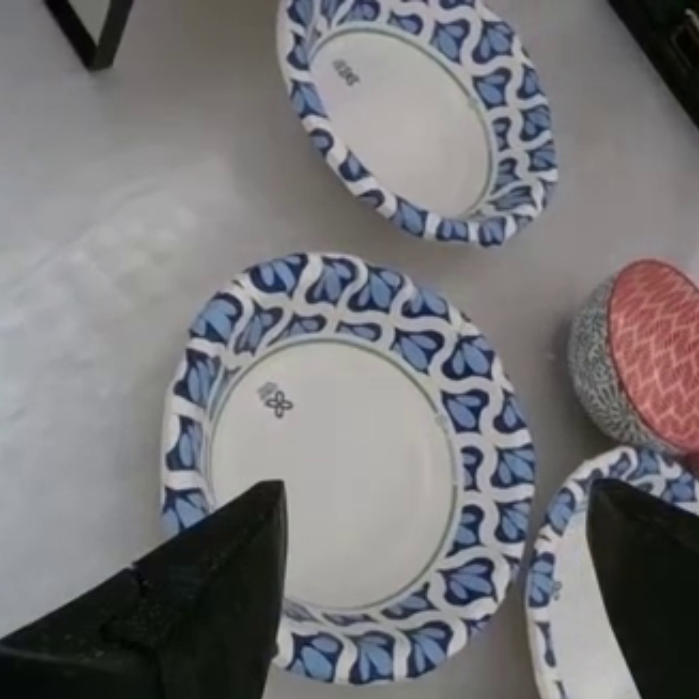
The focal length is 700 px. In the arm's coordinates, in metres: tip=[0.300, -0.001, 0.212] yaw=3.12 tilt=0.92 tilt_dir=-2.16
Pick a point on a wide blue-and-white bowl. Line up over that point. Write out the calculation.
Wide blue-and-white bowl: at (349, 460)
Going straight down, the gripper lands at: (94, 609)
Offset right in the image ≈ 0.107 m
Offset up in the image ≈ 0.075 m
Image right, in the arm's axes = (cos(yaw), sin(yaw)) = (cos(3.12), sin(3.12)) = (-1.000, 0.022)
Image up, in the arm's axes = (-sin(yaw), cos(yaw)) = (-0.022, -1.000)
Move = offset right × image right + offset up × image up = 0.107 × (-1.000, 0.022) + 0.075 × (-0.022, -1.000) = (-0.109, -0.073) m
Goal = tip + move = (0.300, -0.001) + (-0.109, -0.073) = (0.191, -0.074) m
Length of the move = √((-0.109)² + (-0.073)²) = 0.131 m
Already lined up (within 0.02 m)? 0.131 ≥ 0.02, so no
